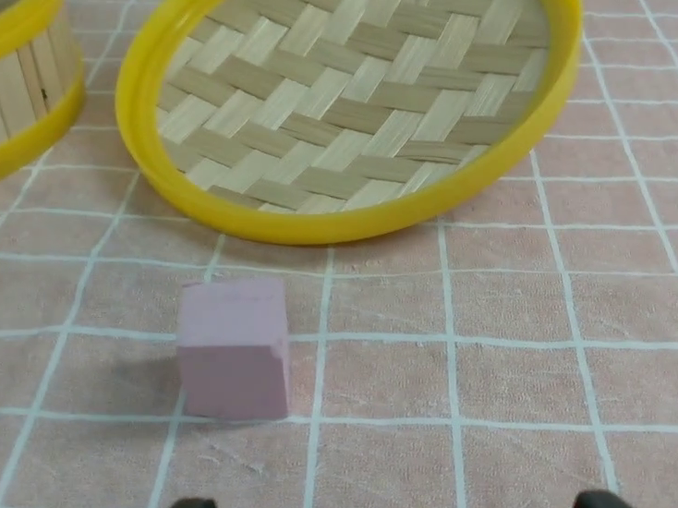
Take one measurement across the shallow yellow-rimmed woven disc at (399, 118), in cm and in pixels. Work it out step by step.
Physical span ~ 20.9 cm
Edge pixels: (118, 118), (553, 118)
Apparent span = 553 - 118 = 435 px
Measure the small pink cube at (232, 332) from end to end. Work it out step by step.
Physical span ~ 4.7 cm
Edge pixels: (231, 281), (235, 419)
Apparent span = sqrt((235 - 231)**2 + (419 - 281)**2) = 138 px
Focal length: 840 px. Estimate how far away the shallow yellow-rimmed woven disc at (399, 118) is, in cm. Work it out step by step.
Distance from the camera = focal length * physical span / apparent span = 840 * 20.9 / 435 = 40.4 cm
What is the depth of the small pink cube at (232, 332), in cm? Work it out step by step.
Distance from the camera = focal length * physical span / apparent span = 840 * 4.7 / 138 = 28.6 cm
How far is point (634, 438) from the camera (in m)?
0.281
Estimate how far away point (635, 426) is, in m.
0.285
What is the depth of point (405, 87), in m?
0.408
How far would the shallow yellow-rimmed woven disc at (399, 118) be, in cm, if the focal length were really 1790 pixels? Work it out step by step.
Distance from the camera = focal length * physical span / apparent span = 1790 * 20.9 / 435 = 86.0 cm
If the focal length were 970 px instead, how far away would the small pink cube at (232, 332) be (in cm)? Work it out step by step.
Distance from the camera = focal length * physical span / apparent span = 970 * 4.7 / 138 = 33.0 cm
